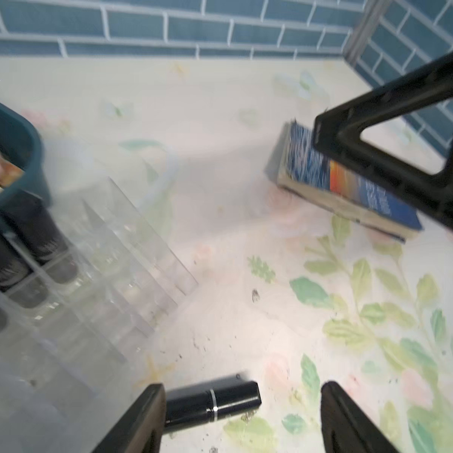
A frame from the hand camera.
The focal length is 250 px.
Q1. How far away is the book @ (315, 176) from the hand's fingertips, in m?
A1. about 0.303 meters

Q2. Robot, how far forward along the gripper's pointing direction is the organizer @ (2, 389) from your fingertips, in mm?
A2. about 50 millimeters

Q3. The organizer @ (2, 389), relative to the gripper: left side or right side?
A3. left

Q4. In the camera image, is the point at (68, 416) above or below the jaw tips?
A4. below

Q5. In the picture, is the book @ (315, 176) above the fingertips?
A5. yes

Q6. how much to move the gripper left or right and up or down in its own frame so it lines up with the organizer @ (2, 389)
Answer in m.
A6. 0.163 meters left, 0.073 meters down

